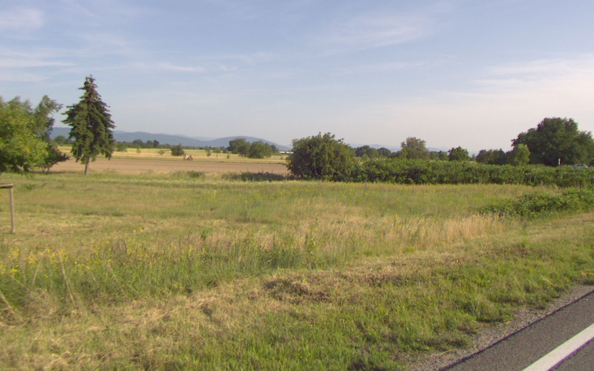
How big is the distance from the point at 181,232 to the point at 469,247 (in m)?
7.78

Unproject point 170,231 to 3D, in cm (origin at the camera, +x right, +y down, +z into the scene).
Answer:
(-387, 133, 1447)

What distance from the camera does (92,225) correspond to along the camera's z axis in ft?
50.2

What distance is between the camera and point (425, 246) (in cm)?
1141

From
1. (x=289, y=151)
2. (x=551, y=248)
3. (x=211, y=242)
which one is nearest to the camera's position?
(x=551, y=248)

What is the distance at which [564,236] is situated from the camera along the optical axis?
406 inches

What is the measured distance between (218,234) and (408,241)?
460 cm

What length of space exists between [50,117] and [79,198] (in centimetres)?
2908

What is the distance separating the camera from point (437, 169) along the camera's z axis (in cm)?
3826

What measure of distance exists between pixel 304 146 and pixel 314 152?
1.55m

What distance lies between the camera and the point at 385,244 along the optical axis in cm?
1126

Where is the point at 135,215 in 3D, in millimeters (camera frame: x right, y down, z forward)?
(-6004, 1080, 17539)

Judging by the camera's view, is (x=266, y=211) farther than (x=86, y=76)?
No

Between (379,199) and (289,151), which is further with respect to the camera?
(289,151)

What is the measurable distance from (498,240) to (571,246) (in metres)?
1.89

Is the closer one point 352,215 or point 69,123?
point 352,215

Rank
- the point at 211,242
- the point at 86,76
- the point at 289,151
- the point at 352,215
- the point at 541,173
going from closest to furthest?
the point at 211,242
the point at 352,215
the point at 541,173
the point at 289,151
the point at 86,76

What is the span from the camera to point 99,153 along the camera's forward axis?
1804 inches

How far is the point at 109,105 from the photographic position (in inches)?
1833

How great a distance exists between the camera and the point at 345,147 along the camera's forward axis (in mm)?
41466

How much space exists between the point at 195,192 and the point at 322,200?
25.0 ft

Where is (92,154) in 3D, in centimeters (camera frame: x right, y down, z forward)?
(-1978, -285, 4516)

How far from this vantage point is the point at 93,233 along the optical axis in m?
13.7
